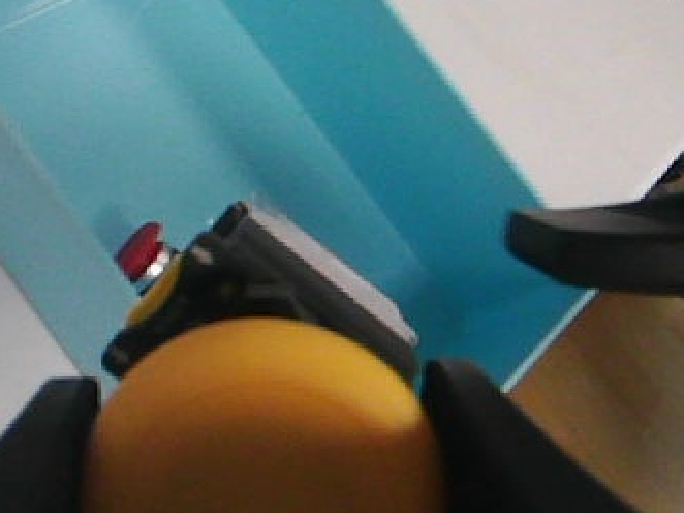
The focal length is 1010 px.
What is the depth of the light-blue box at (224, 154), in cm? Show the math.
Physical span ≈ 25.1 cm
Edges: (29, 298), (402, 23)
Span in the image = √((402 − 29)² + (298 − 23)²) = 463 px
Distance = focal length × physical span / span in the image = 1010 × 25.1 / 463 = 54.8 cm
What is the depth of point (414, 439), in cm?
10.4
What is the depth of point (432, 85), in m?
0.570
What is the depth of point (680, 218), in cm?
14.3
